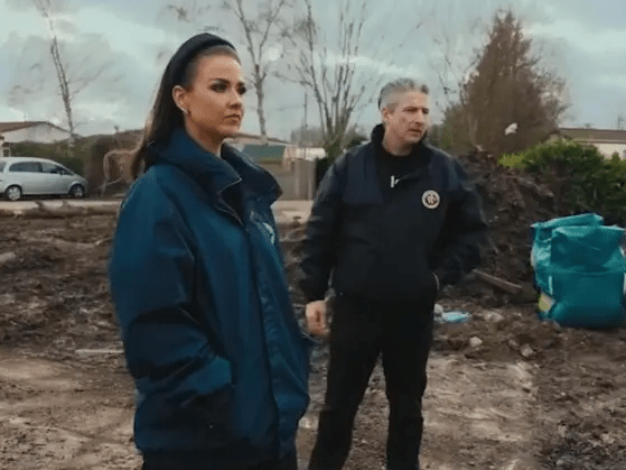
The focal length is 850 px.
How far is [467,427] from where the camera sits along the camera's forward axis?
16.1ft

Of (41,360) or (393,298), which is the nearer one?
(393,298)

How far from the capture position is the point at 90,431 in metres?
4.91

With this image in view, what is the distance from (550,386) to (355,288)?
9.44ft

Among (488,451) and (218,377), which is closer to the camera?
(218,377)

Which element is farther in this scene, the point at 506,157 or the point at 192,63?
the point at 506,157

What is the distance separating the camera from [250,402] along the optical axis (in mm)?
1968

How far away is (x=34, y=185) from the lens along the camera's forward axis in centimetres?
2965

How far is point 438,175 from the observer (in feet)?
11.5

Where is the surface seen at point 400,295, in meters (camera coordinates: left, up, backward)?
(-0.35, -0.24, -3.44)

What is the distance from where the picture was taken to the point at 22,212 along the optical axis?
799 inches

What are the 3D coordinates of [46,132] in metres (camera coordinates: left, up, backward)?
(18.35, 7.02, -58.80)

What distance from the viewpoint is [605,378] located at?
6026 mm

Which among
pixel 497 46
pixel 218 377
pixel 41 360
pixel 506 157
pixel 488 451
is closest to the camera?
pixel 218 377

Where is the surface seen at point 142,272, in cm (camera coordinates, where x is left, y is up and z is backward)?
(36, -8, -182)

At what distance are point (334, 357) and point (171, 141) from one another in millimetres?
1815

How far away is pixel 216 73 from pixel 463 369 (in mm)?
4538

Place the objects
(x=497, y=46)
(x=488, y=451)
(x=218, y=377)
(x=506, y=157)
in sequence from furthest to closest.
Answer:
(x=497, y=46), (x=506, y=157), (x=488, y=451), (x=218, y=377)

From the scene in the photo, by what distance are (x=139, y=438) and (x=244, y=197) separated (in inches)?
24.2

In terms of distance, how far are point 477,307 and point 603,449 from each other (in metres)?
4.23

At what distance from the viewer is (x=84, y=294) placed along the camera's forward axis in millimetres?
9689

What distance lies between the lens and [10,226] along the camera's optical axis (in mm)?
17317

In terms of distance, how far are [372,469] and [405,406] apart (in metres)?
0.75
